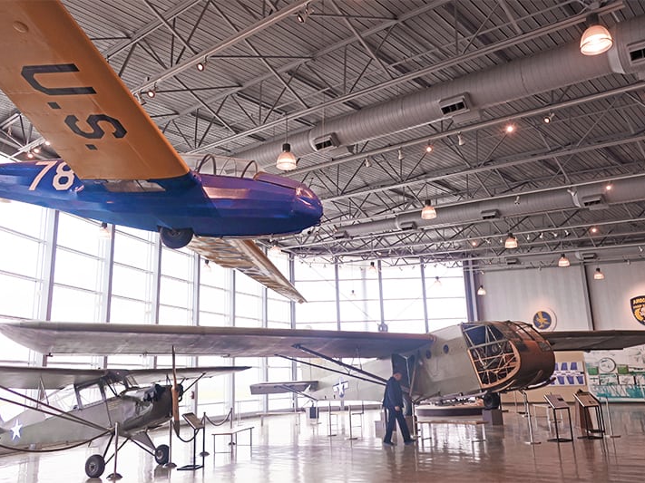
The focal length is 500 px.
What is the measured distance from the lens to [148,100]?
1209 centimetres

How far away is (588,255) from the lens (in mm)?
23431

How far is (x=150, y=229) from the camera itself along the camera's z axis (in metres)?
4.83

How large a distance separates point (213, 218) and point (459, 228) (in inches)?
771

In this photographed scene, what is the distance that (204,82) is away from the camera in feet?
37.2

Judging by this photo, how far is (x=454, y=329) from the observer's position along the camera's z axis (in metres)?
10.4

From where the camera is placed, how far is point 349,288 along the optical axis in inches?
1052

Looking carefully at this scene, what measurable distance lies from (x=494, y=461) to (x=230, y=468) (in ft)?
13.9

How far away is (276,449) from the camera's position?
34.3ft

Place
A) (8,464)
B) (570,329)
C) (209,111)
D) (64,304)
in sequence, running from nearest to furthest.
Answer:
(8,464)
(209,111)
(64,304)
(570,329)

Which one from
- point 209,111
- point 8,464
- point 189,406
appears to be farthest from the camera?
point 189,406

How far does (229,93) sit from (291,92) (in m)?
1.58

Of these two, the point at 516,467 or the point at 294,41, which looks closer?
the point at 516,467

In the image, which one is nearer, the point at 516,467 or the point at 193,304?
the point at 516,467

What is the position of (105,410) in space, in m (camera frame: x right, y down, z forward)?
(-3.67, 2.86, 8.47)

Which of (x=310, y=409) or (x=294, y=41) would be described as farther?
(x=310, y=409)

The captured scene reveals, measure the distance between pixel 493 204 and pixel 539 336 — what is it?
770 cm

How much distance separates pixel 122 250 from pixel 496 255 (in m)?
17.9

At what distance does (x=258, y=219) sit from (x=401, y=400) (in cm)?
707

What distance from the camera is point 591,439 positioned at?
9835 mm

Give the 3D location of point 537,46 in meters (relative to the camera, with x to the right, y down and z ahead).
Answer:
(4.32, -3.92, 9.87)

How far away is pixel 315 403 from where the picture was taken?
779 inches

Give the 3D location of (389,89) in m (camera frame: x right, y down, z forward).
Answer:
(1.55, -3.51, 11.39)
